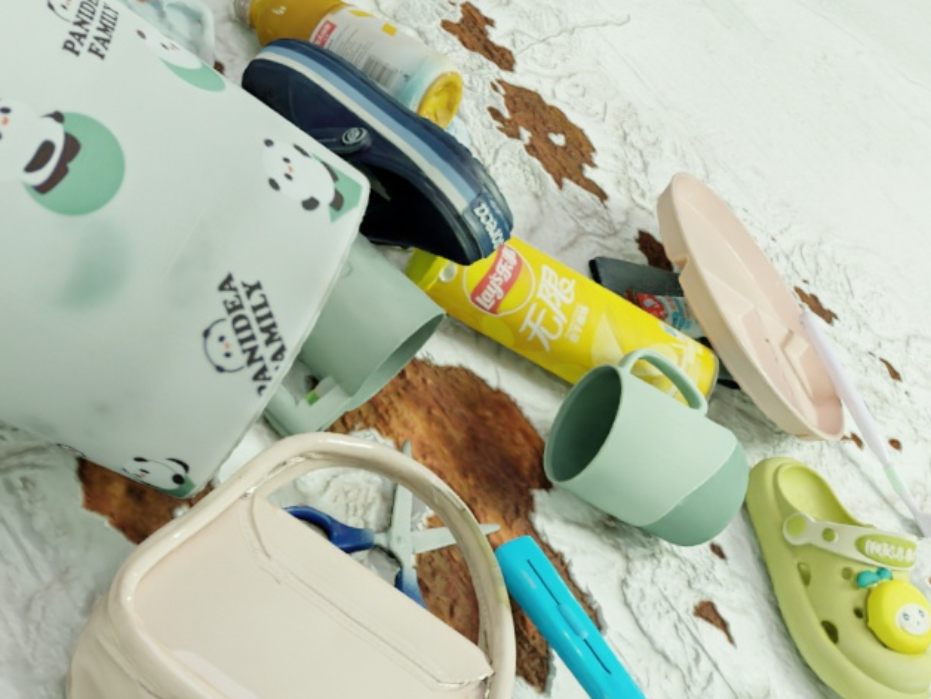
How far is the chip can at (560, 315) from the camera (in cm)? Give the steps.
Edges: (409, 258), (712, 390)
True span parallel to the image plane ≈ 22.4 cm
Span in pixels = √((712 - 409)² + (390 - 258)²) = 331 px
Focal length ≈ 1360 px
Depth = focal length × true span / span in pixels = 1360 × 22.4 / 331 = 92.0 cm
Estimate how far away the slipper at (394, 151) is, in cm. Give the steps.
Edges: (267, 43), (483, 258)
True span parallel to the image plane ≈ 19.7 cm
Span in pixels = √((483 - 267)² + (258 - 43)²) = 305 px
Depth = focal length × true span / span in pixels = 1360 × 19.7 / 305 = 87.8 cm
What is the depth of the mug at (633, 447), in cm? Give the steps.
Edges: (564, 398), (744, 500)
True span parallel to the image plane ≈ 13.2 cm
Span in pixels = √((744 - 564)² + (500 - 398)²) = 207 px
Depth = focal length × true span / span in pixels = 1360 × 13.2 / 207 = 86.7 cm
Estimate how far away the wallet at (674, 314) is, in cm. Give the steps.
Edges: (589, 260), (739, 386)
True span parallel to the image plane ≈ 14.8 cm
Span in pixels = √((739 - 589)² + (386 - 260)²) = 196 px
Depth = focal length × true span / span in pixels = 1360 × 14.8 / 196 = 102.7 cm
